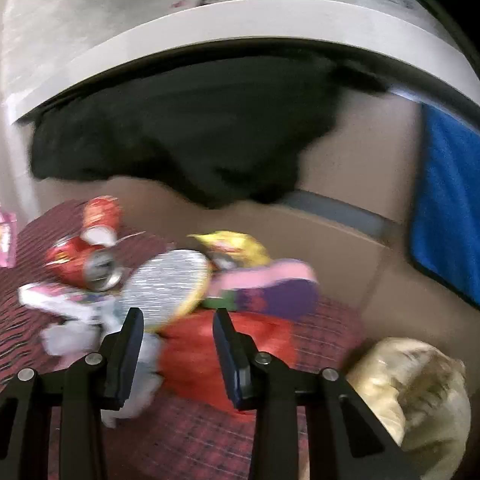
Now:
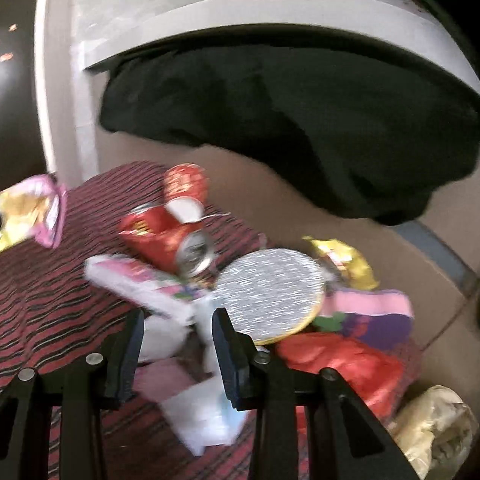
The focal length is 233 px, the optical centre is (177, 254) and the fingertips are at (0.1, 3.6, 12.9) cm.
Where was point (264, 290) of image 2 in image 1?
[157, 286]
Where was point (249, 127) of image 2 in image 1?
[134, 154]
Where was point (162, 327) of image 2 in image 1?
[76, 328]
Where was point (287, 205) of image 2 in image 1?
[183, 212]
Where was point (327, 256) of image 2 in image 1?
[218, 246]
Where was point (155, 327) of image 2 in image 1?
[71, 329]
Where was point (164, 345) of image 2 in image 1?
[77, 342]
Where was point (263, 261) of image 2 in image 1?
[158, 264]
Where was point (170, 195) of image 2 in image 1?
[85, 226]
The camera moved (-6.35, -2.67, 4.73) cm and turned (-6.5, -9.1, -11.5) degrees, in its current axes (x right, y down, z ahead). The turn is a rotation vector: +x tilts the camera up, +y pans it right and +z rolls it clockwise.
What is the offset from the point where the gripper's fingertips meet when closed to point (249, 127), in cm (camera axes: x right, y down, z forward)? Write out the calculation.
Same point in image 1: (134, 154)
Lens distortion: too large to triangulate
Depth ≈ 22.3 cm
Right of the camera ≈ 8.0 cm
Down from the camera ≈ -14.2 cm
Offset = (right, down, depth) - fingertips = (8.0, -14.2, 22.3) - (0.1, 3.6, 12.9) = (7.9, -17.8, 9.4) cm
Between the fingers? no
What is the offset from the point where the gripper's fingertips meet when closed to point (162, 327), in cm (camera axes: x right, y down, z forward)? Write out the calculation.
Same point in image 1: (76, 328)
Lens distortion: too large to triangulate
Depth ≈ 17.4 cm
Right of the camera ≈ -1.2 cm
Down from the camera ≈ 5.7 cm
Offset = (right, down, depth) - fingertips = (-1.2, 5.7, 17.4) - (0.1, 3.6, 12.9) = (-1.3, 2.1, 4.5) cm
Between the fingers? no
